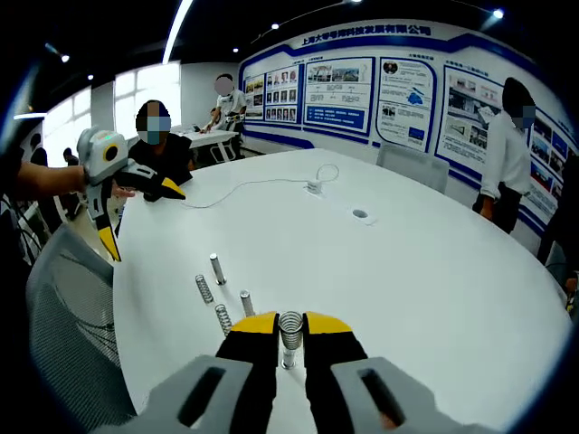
nearer item, pixel (179, 330) vs pixel (149, 272):
Pixel (179, 330).
nearer item, pixel (306, 61) vs pixel (429, 319):
Pixel (429, 319).
nearer item, pixel (284, 360) vs pixel (377, 135):
Pixel (284, 360).
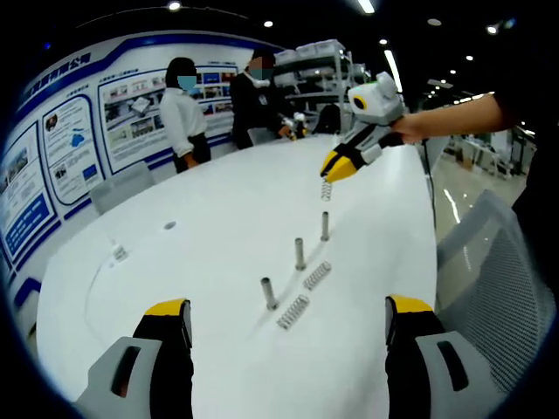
nearer item, pixel (413, 267) vs pixel (317, 169):
Pixel (413, 267).
nearer item, pixel (249, 319) vs pixel (224, 170):
Pixel (249, 319).
nearer item, pixel (291, 78) vs pixel (277, 370):
Pixel (277, 370).
